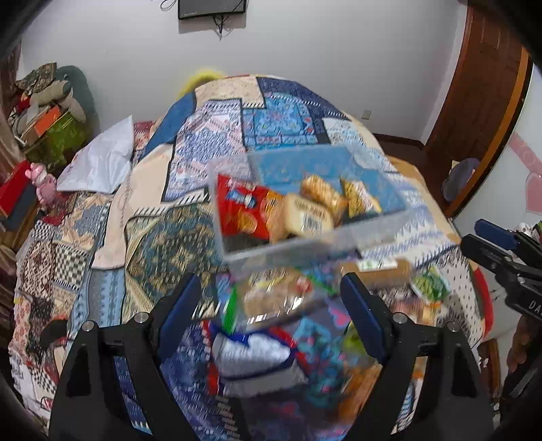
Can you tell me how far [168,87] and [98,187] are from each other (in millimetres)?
916

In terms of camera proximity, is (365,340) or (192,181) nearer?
(365,340)

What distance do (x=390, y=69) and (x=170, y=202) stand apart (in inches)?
70.18

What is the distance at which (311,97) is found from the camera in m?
0.593

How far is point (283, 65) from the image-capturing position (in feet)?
3.648

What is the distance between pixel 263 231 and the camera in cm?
24.6

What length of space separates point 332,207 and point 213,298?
191 mm

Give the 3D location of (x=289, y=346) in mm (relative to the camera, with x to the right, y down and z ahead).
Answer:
(17, 119, 168)

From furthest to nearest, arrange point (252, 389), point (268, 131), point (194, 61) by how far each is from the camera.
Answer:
1. point (194, 61)
2. point (268, 131)
3. point (252, 389)

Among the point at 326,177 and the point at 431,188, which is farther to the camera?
the point at 431,188

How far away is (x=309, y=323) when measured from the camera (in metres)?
0.214

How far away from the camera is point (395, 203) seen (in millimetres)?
337

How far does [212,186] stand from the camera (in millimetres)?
242

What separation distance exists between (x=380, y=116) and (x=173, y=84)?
1.673 meters

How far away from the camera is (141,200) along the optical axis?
326mm

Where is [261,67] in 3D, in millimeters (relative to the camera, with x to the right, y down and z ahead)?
(-66, -992, 1103)

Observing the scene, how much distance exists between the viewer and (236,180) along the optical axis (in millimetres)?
268

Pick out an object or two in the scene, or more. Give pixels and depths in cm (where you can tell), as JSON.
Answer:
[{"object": "red snack bag", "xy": [236, 210], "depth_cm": 24.0}, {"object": "quilt-covered bed", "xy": [190, 142], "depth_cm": 45.1}, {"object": "wooden door", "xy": [480, 101]}, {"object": "clear plastic bin", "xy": [305, 245]}, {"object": "white pillow", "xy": [101, 159], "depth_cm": 60.4}, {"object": "pink toy", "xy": [44, 183]}]
